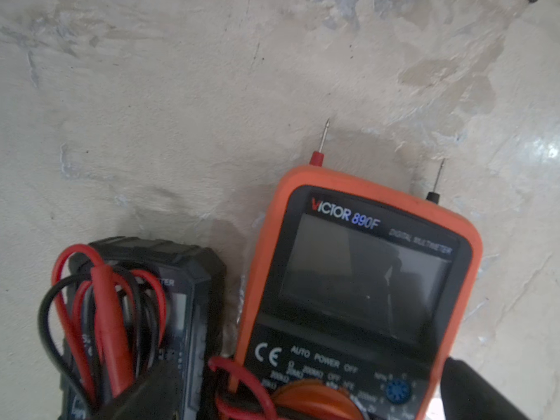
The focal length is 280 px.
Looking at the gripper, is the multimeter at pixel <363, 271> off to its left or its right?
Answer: Right
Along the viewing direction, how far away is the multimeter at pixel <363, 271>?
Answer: 10.1 centimetres
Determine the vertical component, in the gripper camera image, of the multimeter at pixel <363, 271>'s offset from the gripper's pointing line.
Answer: 2.6 centimetres up
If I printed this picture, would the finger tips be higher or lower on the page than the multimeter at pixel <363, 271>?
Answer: Lower
